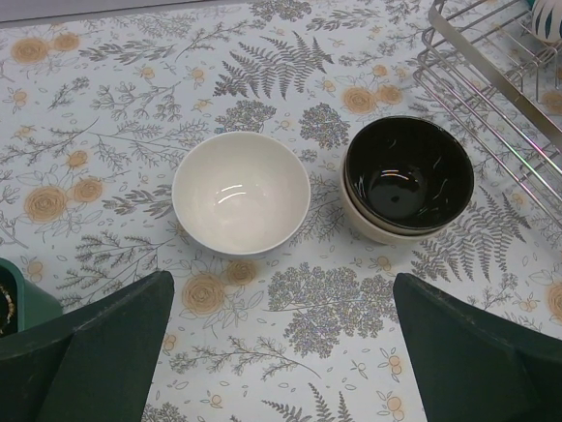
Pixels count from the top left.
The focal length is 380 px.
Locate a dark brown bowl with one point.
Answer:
(x=408, y=179)
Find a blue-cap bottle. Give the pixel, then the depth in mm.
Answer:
I don't see a blue-cap bottle.
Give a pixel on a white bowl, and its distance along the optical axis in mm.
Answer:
(x=241, y=192), 370mm
